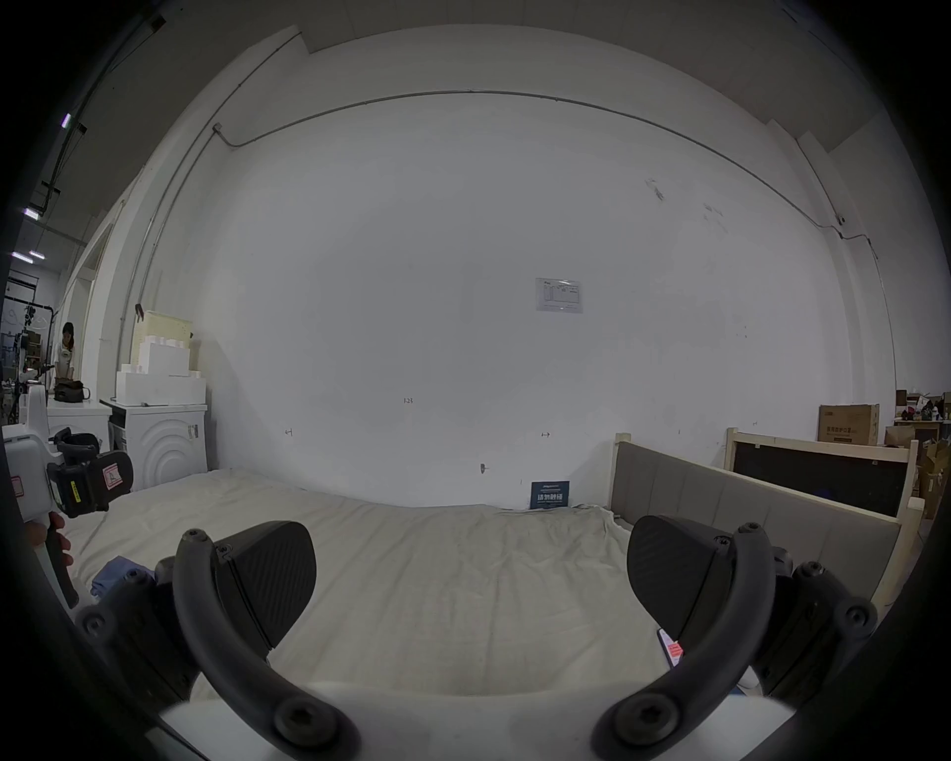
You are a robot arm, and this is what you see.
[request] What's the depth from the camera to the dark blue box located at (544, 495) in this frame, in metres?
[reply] 1.177 m.
